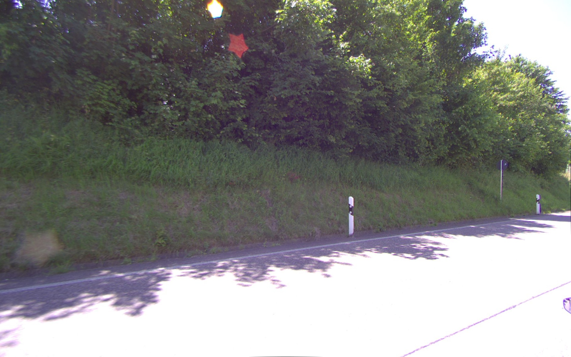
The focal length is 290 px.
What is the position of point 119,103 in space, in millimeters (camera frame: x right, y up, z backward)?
(-4827, 2129, -8418)

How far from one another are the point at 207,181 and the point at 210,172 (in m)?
0.25

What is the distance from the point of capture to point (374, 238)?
24.9 ft

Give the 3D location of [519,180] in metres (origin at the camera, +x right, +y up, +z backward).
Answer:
(16.27, 0.04, -20.51)

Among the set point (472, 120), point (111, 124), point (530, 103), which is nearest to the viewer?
point (111, 124)

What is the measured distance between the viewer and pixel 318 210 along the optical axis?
9047 millimetres

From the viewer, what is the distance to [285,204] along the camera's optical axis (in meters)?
8.63

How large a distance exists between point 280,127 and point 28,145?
696cm

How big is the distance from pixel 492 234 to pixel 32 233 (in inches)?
437

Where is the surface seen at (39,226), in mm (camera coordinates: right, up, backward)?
(-4373, -784, -5165)

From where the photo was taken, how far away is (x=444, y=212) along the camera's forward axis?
485 inches

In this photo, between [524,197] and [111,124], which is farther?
[524,197]

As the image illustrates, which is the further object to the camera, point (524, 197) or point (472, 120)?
point (524, 197)

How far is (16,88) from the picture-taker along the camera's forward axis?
24.4 feet

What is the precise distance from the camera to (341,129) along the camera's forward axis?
38.9 ft

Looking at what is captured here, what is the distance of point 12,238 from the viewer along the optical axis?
4921 mm

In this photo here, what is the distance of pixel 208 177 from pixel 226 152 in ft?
4.71

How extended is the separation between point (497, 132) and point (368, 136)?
1636cm

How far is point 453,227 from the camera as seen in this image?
9.75m

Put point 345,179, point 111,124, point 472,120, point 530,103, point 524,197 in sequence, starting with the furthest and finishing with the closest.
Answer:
1. point 530,103
2. point 524,197
3. point 472,120
4. point 345,179
5. point 111,124

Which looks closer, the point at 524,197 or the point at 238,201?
the point at 238,201

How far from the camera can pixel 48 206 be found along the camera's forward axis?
5.52 meters

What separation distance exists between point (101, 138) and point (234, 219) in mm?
4131
